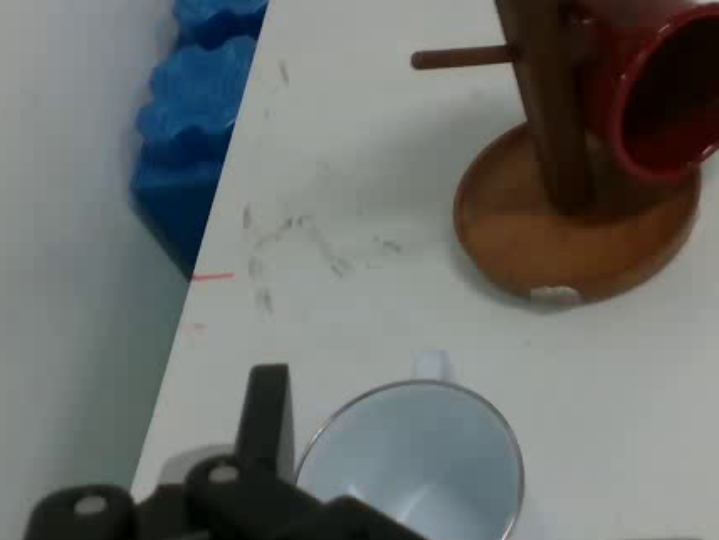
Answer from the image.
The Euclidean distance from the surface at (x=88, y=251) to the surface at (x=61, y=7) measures 0.203 m.
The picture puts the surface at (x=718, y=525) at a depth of 0.491 m.
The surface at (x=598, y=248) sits 0.591 m from the camera.
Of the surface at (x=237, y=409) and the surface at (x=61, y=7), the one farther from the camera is the surface at (x=61, y=7).
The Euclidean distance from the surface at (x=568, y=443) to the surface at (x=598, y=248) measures 0.121 m.
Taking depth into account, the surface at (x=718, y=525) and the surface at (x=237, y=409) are 0.278 m apart.
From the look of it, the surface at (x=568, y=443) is 0.536 m from the camera.
